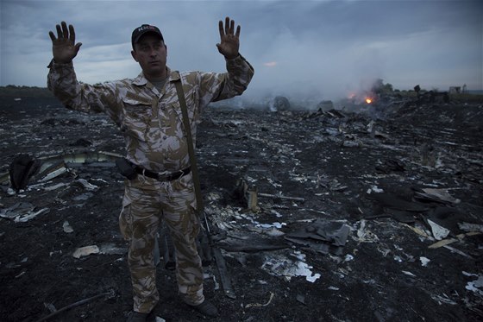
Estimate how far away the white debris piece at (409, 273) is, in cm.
364.5
